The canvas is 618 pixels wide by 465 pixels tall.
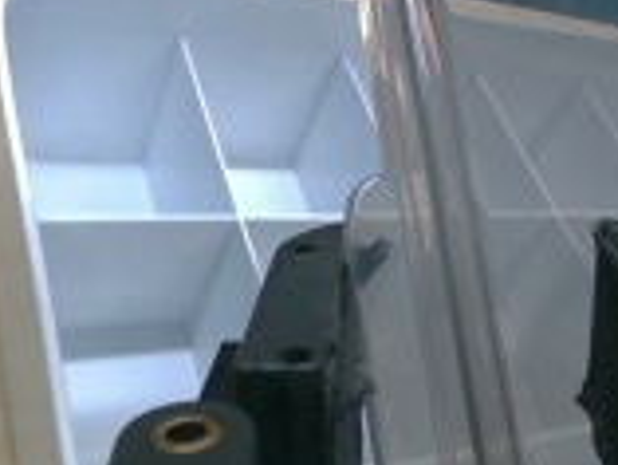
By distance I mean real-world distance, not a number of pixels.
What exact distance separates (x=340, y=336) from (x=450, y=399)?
0.014m

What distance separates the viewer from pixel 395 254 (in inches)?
4.15

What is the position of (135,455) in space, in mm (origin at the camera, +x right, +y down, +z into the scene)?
(-13, 18, 69)

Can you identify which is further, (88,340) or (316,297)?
(88,340)

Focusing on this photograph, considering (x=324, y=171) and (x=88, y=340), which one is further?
(x=324, y=171)

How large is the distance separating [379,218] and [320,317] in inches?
1.08

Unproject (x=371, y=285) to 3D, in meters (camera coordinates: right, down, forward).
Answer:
(0.008, 0.006, 0.103)

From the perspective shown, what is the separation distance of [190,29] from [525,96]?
0.146 metres

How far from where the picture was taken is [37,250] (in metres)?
0.187

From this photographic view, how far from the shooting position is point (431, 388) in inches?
3.64

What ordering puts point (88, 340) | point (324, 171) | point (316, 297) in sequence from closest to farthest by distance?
point (316, 297) < point (88, 340) < point (324, 171)

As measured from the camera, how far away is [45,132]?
289 millimetres

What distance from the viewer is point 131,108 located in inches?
11.57

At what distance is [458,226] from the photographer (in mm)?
101

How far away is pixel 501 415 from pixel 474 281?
16mm

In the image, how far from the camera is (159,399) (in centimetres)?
26.4

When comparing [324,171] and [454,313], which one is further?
[324,171]

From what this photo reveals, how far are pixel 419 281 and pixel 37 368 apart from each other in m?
0.114

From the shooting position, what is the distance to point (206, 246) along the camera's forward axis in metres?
0.247

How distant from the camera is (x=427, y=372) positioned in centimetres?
9.3

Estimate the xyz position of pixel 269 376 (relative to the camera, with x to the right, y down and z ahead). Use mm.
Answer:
(-3, 13, 76)

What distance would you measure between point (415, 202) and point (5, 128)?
0.133 meters

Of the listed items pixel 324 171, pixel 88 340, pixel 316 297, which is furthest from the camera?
pixel 324 171
